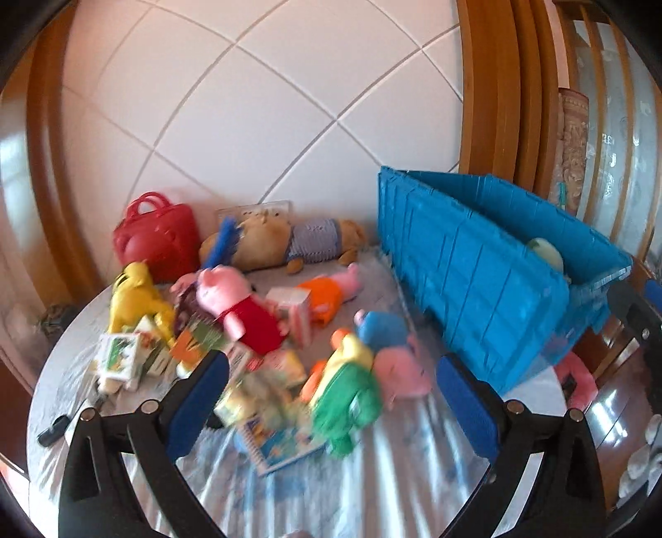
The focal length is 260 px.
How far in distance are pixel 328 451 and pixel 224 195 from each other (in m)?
0.754

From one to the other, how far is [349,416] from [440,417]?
20.1 cm

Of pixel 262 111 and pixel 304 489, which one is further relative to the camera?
pixel 262 111

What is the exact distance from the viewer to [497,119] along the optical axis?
60.3 centimetres

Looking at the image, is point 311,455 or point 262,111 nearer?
point 311,455

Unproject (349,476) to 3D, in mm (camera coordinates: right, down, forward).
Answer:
(29, 293, 295)

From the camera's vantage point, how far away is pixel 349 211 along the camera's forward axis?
845 millimetres

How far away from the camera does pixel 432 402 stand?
390 millimetres

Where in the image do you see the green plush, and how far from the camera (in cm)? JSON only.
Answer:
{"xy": [347, 397], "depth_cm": 28.2}

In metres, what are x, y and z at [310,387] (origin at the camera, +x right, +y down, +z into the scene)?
(-0.026, 0.148, 0.327)

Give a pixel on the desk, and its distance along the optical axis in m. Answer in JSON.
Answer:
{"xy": [393, 475], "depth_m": 0.289}

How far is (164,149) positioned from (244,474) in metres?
0.875

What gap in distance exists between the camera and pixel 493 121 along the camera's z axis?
0.607 m

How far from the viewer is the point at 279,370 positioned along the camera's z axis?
407mm

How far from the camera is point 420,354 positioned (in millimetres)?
487

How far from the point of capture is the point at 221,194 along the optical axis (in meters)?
0.735

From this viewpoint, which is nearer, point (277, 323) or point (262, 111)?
point (277, 323)

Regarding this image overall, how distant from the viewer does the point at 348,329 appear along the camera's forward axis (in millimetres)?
556

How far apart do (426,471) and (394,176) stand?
1.954 feet
